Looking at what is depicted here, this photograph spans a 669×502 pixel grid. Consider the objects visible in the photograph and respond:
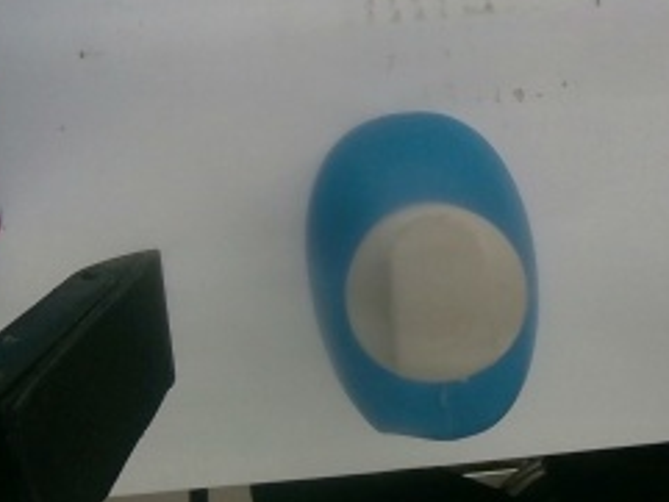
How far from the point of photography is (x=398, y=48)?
0.269 metres

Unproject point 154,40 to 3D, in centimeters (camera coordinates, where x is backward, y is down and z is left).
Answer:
(-27.3, -9.5, 8.1)

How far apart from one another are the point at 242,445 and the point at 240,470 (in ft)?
0.042

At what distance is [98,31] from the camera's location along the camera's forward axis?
27.4 cm

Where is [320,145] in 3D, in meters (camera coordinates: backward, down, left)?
(-0.276, -0.048, 0.006)

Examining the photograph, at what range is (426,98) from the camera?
10.71 inches

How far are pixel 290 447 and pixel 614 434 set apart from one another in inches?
6.35

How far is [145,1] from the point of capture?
0.890ft

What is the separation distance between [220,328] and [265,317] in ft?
0.071

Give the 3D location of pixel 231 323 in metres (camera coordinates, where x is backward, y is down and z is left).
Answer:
(-0.288, 0.034, 0.048)

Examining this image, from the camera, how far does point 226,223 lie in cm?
28.3

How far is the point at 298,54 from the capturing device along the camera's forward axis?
272 mm

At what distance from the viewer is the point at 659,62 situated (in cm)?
26.7

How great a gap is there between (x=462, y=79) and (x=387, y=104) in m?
0.036

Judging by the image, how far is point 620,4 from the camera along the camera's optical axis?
0.264 m

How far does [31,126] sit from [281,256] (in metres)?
0.128

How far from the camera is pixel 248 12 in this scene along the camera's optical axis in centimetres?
27.0

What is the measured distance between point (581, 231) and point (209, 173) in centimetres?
17.7
